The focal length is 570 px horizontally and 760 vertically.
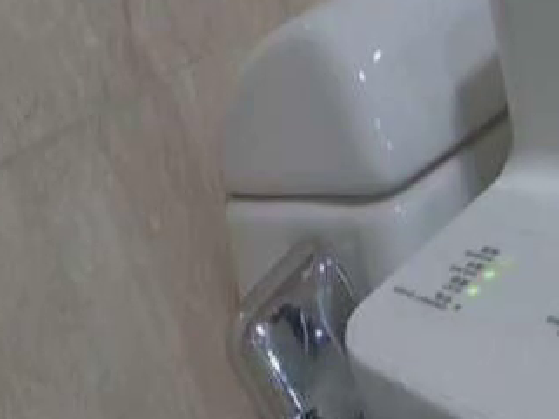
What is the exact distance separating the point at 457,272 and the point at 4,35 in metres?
0.23

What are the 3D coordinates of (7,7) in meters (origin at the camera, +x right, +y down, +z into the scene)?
(-0.133, -0.073, 0.282)

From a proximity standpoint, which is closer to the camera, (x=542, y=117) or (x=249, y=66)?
(x=542, y=117)

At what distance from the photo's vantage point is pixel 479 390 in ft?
0.52

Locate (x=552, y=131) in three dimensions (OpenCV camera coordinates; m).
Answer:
(0.106, -0.022, 0.217)

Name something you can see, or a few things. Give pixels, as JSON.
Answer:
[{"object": "chrome flush lever", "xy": [291, 341]}]

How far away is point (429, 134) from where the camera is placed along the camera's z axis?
10.66 inches

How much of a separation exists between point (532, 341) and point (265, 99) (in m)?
0.19

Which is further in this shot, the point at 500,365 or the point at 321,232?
the point at 321,232

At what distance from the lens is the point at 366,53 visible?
0.28 meters

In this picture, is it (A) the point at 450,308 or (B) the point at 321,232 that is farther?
(B) the point at 321,232

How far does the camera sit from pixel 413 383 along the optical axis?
6.81 inches

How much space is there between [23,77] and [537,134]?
0.24 m

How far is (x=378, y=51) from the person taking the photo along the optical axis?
275 mm

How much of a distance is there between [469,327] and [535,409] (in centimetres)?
3.4

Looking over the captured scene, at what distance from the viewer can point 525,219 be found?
0.21 m

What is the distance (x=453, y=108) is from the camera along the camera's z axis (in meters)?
0.28

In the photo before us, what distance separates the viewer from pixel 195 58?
1.089 feet
